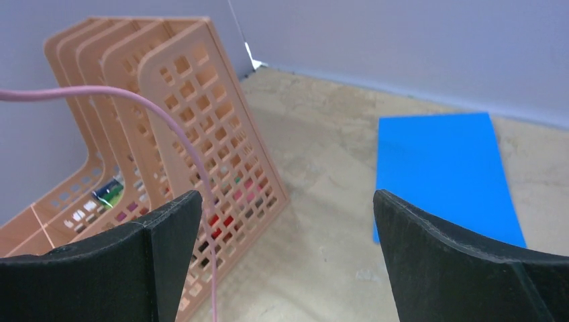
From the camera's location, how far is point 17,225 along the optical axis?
455 millimetres

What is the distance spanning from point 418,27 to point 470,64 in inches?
3.96

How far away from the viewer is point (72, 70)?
390mm

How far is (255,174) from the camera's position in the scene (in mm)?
373

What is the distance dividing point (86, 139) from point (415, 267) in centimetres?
56.4

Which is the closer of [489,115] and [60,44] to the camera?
[60,44]

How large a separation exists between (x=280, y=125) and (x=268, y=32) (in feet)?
0.941

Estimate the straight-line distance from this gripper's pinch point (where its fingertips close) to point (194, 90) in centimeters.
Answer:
17.3

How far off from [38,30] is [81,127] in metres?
0.199

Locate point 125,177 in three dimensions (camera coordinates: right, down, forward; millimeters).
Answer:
(-232, 16, 407)

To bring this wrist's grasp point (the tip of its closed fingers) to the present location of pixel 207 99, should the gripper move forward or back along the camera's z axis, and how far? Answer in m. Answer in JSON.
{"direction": "forward", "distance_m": 0.137}

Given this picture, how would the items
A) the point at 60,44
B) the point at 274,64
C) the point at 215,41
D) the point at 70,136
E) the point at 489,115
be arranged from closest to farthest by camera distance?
the point at 215,41
the point at 60,44
the point at 489,115
the point at 70,136
the point at 274,64

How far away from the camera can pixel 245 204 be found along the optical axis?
37.5cm

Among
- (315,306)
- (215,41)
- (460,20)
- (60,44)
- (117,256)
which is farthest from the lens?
(460,20)

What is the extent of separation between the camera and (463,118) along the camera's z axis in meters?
0.440

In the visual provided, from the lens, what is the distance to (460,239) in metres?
0.084

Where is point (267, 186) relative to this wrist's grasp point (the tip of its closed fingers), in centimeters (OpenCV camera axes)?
(-2.9, 1.3, 24.6)

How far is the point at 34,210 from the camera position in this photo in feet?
1.499

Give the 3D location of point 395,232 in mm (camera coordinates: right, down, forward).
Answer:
(43, 27, 119)

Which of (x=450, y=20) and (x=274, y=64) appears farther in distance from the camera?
(x=274, y=64)

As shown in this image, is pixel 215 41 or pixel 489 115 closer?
pixel 215 41

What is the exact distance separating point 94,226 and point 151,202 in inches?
4.25

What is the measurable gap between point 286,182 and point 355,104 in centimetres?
21.9

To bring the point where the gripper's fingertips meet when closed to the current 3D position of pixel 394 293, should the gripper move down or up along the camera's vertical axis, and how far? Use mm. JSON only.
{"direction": "down", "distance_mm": 38}

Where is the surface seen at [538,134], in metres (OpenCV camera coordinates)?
(0.352, -0.044, 0.407)

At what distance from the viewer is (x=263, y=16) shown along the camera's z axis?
2.281ft

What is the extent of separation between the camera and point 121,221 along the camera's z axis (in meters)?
0.423
